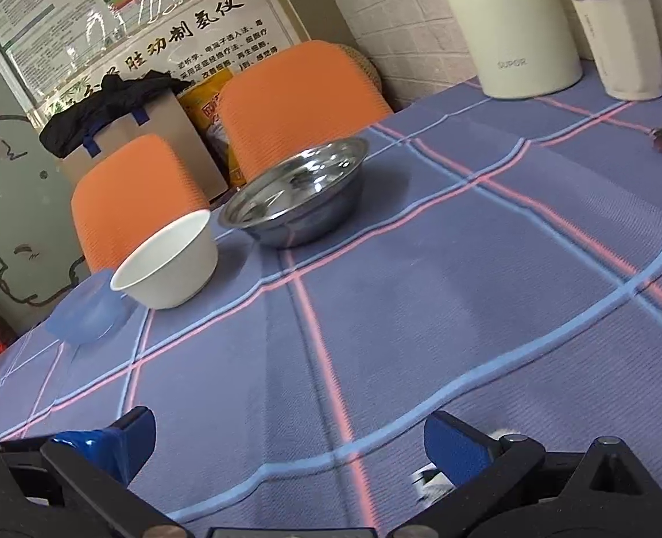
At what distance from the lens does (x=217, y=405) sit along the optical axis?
0.759 ft

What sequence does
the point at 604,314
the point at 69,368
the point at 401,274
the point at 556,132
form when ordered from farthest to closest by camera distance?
the point at 69,368, the point at 556,132, the point at 401,274, the point at 604,314

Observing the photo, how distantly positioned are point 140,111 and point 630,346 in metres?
1.28

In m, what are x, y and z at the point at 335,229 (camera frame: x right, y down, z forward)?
(0.003, -0.032, 0.345)

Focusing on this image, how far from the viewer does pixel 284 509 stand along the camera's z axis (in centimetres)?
15.2

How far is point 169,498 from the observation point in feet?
0.60

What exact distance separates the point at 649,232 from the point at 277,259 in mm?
271

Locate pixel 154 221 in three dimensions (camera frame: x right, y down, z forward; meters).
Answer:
(-0.401, -0.114, 0.924)

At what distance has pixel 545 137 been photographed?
31.9 centimetres

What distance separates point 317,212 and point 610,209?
0.20 metres

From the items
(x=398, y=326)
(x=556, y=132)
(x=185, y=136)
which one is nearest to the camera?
(x=398, y=326)

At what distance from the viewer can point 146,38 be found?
3.813 feet

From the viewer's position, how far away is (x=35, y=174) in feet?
4.24

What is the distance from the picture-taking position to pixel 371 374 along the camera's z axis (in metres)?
0.20

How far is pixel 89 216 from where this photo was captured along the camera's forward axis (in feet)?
3.05

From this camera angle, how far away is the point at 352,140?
0.37 metres

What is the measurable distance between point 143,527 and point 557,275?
0.676ft

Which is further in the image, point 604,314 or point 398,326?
point 398,326

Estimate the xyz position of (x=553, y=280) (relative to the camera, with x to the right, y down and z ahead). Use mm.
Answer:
(111, 4, 194)

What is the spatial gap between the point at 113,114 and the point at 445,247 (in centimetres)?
116.6

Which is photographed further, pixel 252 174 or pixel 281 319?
pixel 252 174

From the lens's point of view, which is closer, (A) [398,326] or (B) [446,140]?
(A) [398,326]

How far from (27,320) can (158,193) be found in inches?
46.14
